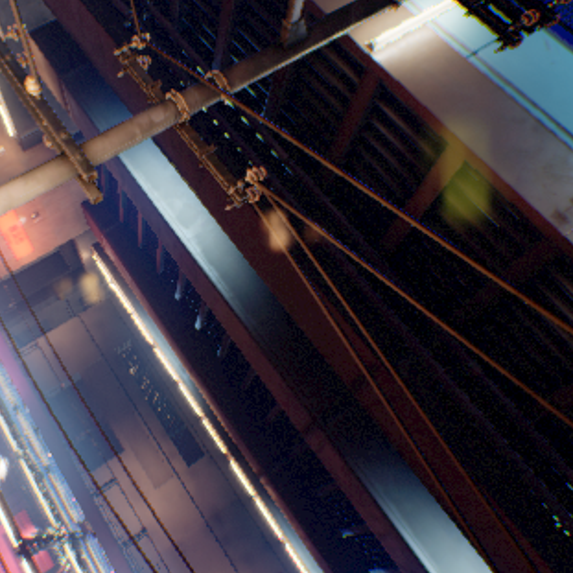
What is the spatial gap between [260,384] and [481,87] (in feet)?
59.9

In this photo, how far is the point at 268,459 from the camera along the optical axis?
85.6ft

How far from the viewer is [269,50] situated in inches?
189

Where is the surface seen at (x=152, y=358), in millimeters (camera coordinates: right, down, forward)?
(-11490, 6019, 48490)

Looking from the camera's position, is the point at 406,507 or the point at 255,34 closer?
the point at 255,34

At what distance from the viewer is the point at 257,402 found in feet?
88.5

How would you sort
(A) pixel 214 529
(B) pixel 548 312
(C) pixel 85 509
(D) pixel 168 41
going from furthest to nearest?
1. (A) pixel 214 529
2. (C) pixel 85 509
3. (D) pixel 168 41
4. (B) pixel 548 312

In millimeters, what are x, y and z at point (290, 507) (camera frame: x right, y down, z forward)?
(-81, 9204, 25519)

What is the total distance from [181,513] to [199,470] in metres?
3.35

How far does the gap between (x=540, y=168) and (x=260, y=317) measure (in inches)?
367

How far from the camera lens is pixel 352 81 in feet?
32.9

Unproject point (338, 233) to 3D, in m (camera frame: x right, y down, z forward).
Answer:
(0.89, -1.05, 11.79)

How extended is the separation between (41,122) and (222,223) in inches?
361

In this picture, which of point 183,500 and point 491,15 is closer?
point 491,15

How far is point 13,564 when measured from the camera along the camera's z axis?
75.8 ft

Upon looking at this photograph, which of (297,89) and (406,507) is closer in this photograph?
(297,89)

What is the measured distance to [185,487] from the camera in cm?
4507

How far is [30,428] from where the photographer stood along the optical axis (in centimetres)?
1904

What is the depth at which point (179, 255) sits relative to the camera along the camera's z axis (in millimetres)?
18264

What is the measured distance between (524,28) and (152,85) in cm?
336

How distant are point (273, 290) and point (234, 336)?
515cm

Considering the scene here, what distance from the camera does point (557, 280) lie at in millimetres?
9077

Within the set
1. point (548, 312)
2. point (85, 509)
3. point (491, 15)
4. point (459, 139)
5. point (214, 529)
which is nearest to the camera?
point (548, 312)
